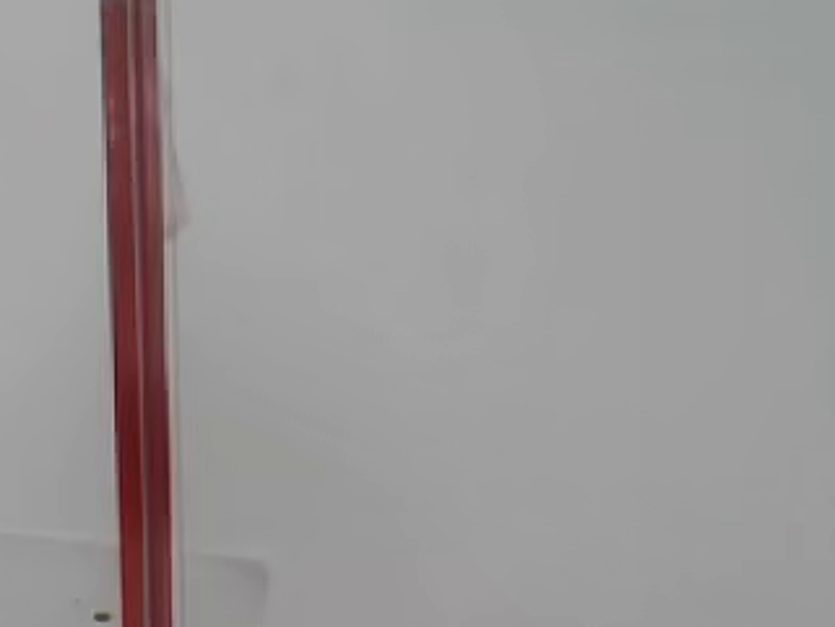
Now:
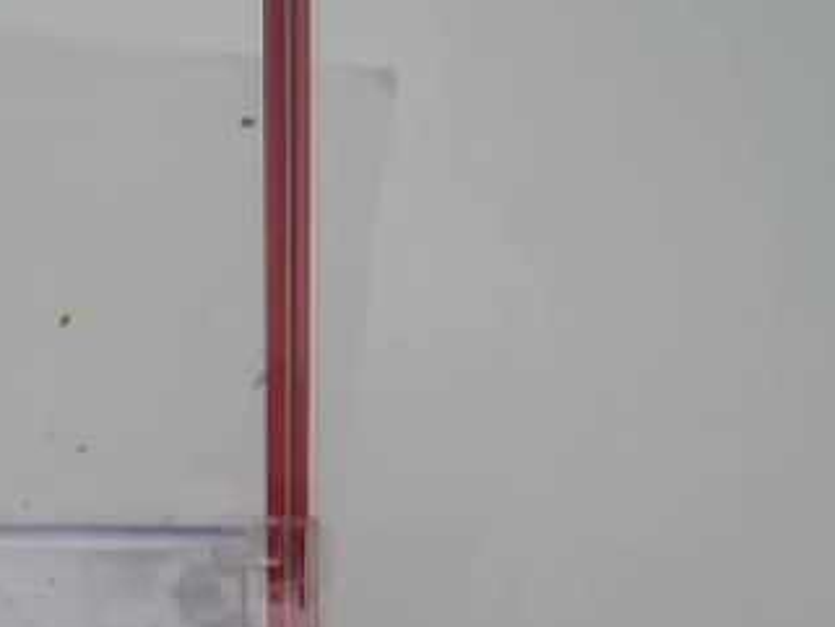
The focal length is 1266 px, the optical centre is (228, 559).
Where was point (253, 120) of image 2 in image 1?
[108, 615]
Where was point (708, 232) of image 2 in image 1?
out of view
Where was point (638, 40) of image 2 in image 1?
[535, 532]
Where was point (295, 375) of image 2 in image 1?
out of view
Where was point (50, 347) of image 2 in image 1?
out of view
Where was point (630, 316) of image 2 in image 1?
out of view
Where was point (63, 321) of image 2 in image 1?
out of view
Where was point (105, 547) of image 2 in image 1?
out of view
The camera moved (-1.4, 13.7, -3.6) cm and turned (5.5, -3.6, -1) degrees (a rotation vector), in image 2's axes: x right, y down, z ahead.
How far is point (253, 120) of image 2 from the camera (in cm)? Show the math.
In image 1: (108, 615)
Lens distortion: small
Without the rotation = (108, 615) rotated by (-5.5, 3.6, 1) degrees = (185, 736)
Disparity in y = 736 - 120 = 616 px
Pixels from centre = 736 - 559 = 177 px
Depth = (focal length * move down - pixels from centre * move ahead) / disparity = (1266 * 13.7 - 177 * (-3.6)) / 616 = (17344.2 - (-637.2)) / 616 = 17981.4 / 616 = 29.2 cm
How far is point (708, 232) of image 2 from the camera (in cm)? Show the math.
In image 1: out of view, so can't triangulate
Depth by eye: about 29.3 cm
